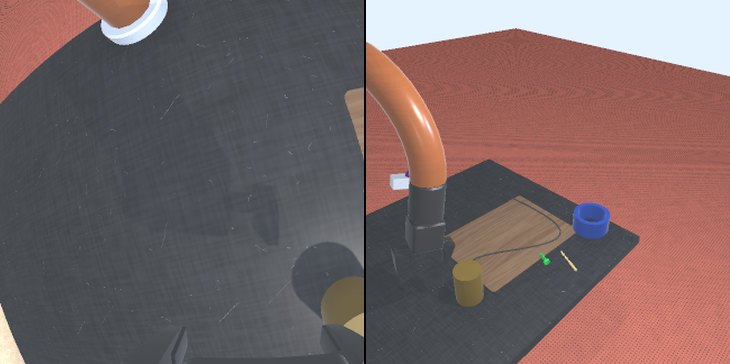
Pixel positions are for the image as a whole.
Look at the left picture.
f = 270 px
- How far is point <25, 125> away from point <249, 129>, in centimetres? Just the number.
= 35.8
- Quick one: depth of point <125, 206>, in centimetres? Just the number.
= 29.7
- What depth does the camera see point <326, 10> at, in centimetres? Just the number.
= 21.9
